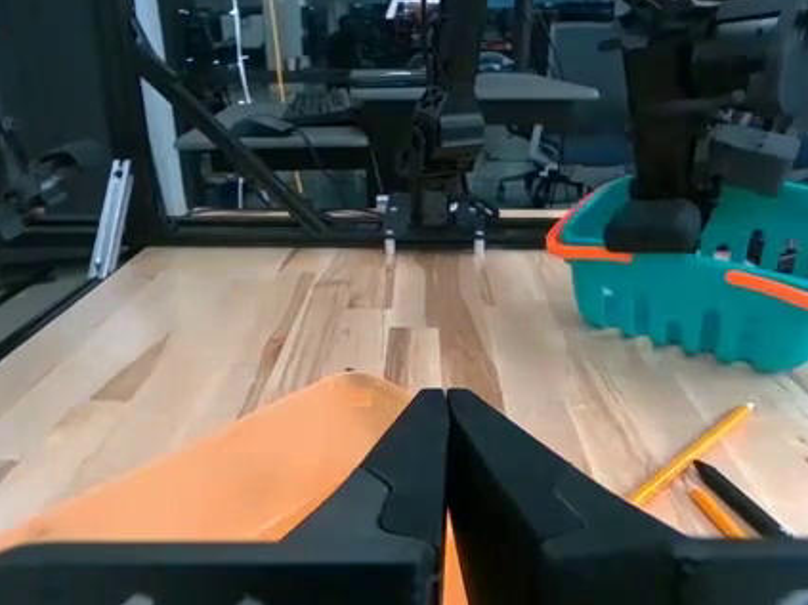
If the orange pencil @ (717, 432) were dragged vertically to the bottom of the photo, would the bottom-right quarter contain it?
Yes.
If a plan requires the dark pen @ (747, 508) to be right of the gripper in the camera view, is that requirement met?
Yes.
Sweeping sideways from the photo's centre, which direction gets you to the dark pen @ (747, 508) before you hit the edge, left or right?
Right.
